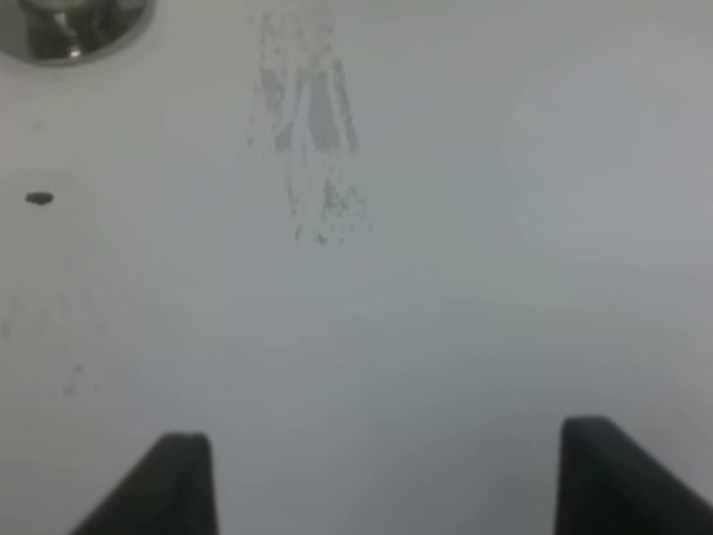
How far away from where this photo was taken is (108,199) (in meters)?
0.44

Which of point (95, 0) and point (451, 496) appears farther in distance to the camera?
point (95, 0)

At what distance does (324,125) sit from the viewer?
468 mm

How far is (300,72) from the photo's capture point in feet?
1.61

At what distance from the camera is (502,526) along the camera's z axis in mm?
350

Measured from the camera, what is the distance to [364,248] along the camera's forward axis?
42.4 cm

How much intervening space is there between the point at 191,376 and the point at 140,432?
0.100ft

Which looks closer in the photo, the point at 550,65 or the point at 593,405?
the point at 593,405

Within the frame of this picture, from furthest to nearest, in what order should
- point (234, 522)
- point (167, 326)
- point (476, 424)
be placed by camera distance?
point (167, 326) → point (476, 424) → point (234, 522)

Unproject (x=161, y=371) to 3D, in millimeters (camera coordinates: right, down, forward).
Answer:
(-83, 44, 389)

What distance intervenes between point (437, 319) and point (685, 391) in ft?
0.34

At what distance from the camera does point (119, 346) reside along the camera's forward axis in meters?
0.40

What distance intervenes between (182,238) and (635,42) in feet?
0.88

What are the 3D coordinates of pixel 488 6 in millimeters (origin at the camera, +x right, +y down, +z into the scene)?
(75, -148, 518)

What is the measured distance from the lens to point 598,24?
1.666 ft

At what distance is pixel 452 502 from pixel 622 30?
0.29 m

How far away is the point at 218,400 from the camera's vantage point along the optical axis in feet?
1.25

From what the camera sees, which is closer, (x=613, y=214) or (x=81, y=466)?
(x=81, y=466)

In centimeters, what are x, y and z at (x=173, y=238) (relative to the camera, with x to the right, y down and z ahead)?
(-8.6, -1.4, 42.8)

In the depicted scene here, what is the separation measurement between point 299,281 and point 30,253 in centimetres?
12.6

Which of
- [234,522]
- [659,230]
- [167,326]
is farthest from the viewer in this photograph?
[659,230]

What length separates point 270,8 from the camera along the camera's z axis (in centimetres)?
51.9

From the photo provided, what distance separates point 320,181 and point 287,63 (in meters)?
0.09
